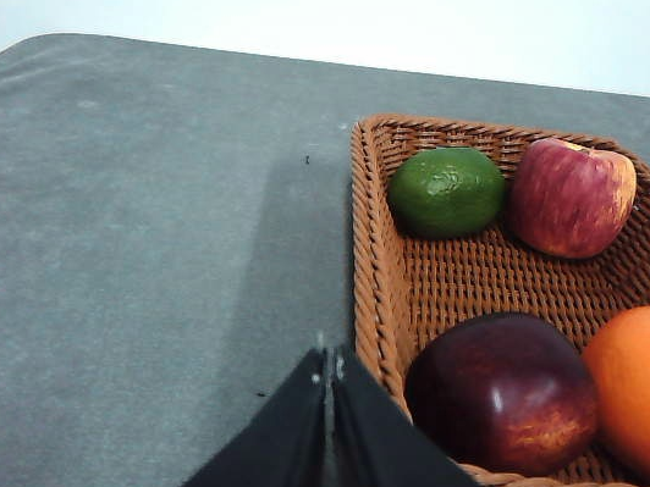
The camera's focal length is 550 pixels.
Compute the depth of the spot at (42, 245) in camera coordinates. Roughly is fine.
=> Looks like 338 mm.
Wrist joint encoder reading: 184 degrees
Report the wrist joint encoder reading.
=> The wrist joint encoder reads 184 degrees.
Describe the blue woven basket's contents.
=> The basket is brown, not blue; it holds fruit.
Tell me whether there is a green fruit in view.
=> Yes, there is a green fruit in view.
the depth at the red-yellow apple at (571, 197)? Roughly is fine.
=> It's 320 mm away.
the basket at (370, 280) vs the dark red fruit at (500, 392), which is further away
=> The basket, I'd say.
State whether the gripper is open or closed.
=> It looks closed.
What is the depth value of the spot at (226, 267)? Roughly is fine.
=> It's roughly 338 mm from the lens.
